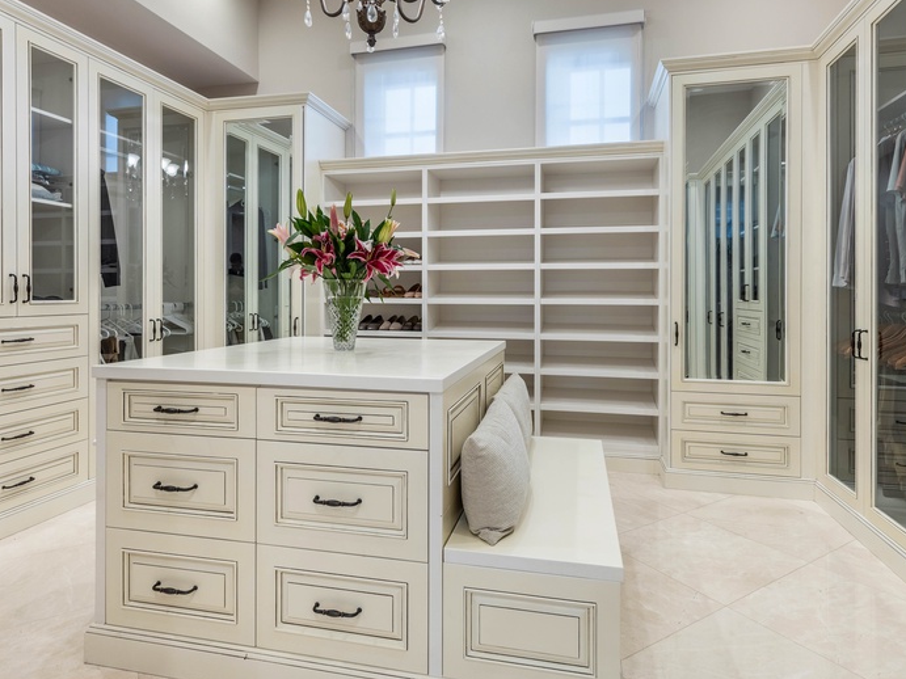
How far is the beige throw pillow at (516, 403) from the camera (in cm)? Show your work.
Opposite edges: (495, 393), (531, 445)
Actual span ~ 24.4 cm
Span in pixels = sqrt((531 - 495)**2 + (445 - 393)**2) = 63 px
Focal length ~ 540 px
Depth = focal length * actual span / span in pixels = 540 * 24.4 / 63 = 209.1 cm
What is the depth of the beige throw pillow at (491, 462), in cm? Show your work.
Opposite edges: (495, 398), (495, 544)
Actual span ~ 37.7 cm
Span in pixels = 544 - 398 = 146 px
Depth = focal length * actual span / span in pixels = 540 * 37.7 / 146 = 139.4 cm
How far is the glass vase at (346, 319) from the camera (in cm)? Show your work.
Opposite edges: (344, 279), (344, 351)
Actual span ~ 26.6 cm
Span in pixels = 351 - 279 = 72 px
Depth = focal length * actual span / span in pixels = 540 * 26.6 / 72 = 199.5 cm
